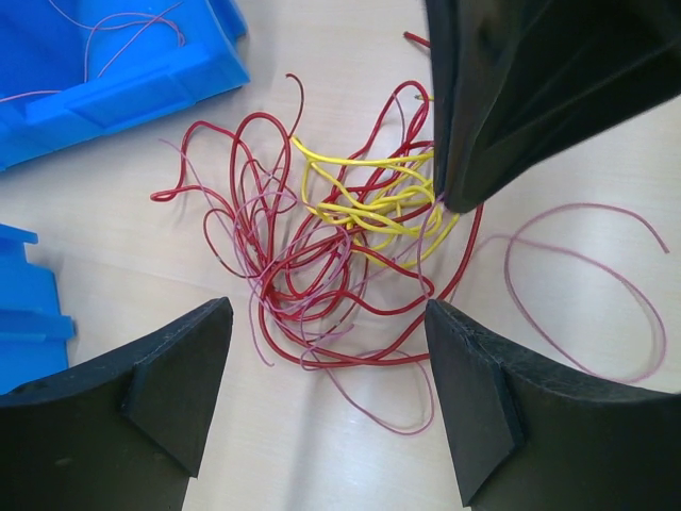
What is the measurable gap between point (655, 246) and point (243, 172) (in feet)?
0.833

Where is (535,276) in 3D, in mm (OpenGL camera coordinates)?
(110, -8, -237)

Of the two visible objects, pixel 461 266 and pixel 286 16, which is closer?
pixel 461 266

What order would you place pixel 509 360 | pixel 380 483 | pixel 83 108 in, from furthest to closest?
1. pixel 83 108
2. pixel 380 483
3. pixel 509 360

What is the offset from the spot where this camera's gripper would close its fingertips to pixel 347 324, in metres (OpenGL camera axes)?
(0.008, -0.022, -0.103)

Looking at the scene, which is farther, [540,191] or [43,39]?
[43,39]

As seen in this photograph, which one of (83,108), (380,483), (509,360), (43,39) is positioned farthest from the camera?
(43,39)

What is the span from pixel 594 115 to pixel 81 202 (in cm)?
33.3

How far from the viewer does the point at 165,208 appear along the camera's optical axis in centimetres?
29.4

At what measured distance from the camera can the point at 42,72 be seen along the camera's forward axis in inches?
11.17

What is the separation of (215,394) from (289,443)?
0.429ft

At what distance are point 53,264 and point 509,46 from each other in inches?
13.15

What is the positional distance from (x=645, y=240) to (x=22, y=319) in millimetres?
365

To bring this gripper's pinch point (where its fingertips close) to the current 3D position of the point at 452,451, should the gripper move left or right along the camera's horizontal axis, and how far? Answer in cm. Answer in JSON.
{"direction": "right", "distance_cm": 3.7}

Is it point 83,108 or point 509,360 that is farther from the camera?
point 83,108

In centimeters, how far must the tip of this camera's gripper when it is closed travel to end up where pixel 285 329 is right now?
10.9

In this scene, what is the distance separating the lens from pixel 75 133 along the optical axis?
0.921 feet

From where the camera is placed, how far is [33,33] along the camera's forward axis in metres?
0.286

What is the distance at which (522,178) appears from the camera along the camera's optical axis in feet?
0.819

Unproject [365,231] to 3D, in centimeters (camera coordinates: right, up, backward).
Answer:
(1.4, 1.9, -25.9)

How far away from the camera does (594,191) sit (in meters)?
0.240

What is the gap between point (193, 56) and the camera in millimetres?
245

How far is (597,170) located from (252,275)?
8.57 inches

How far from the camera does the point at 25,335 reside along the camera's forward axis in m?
0.244

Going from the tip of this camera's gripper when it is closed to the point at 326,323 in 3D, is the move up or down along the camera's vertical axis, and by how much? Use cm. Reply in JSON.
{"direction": "down", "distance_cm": 2.1}

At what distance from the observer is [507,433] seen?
0.077 metres

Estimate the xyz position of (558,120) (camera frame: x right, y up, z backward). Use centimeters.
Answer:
(4.9, 3.2, -9.5)
